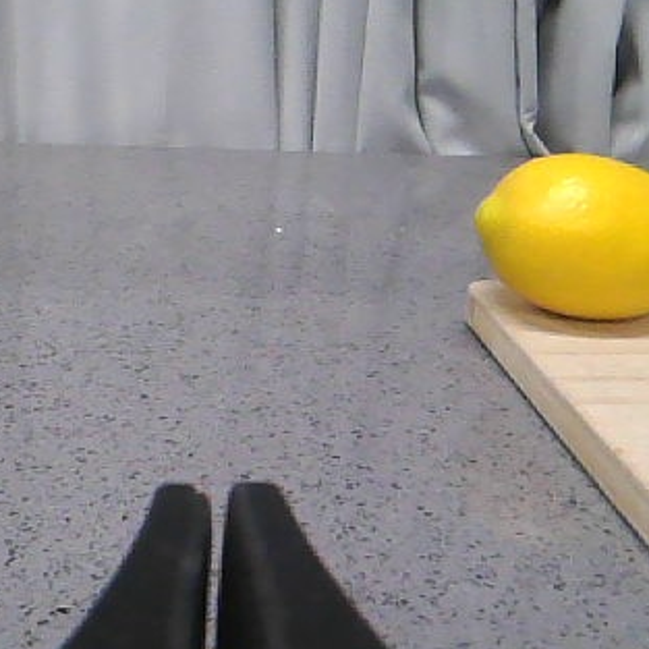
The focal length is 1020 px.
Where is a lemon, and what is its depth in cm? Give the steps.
Position in the image: (589, 235)
Opposite edges: (589, 154), (589, 320)
Span in pixels = 320 − 154 = 166 px
Real span ≈ 6.4 cm
Distance = focal length × real span ÷ span in pixels = 1020 × 6.4 ÷ 166 = 39.3 cm
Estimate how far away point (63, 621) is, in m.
0.261
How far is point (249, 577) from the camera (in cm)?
9.2
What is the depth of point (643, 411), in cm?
34.3
